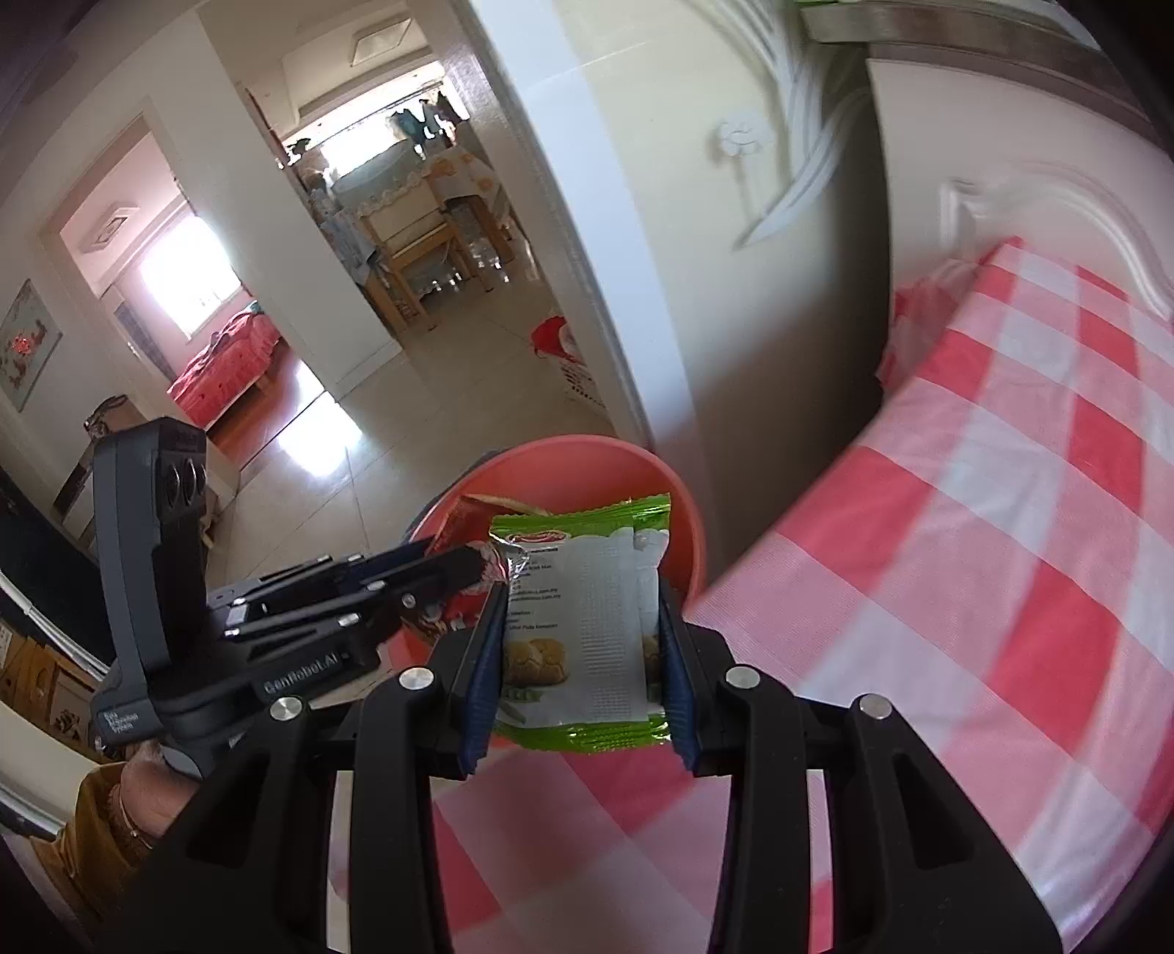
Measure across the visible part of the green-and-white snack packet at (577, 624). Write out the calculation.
Physical span ≈ 3.6 cm
Opposite edges: (506, 627), (657, 622)
Apparent span = √((657 − 506)² + (627 − 622)²) = 151 px
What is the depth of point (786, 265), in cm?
40.7
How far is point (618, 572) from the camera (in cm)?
10.7
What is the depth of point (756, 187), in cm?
33.7
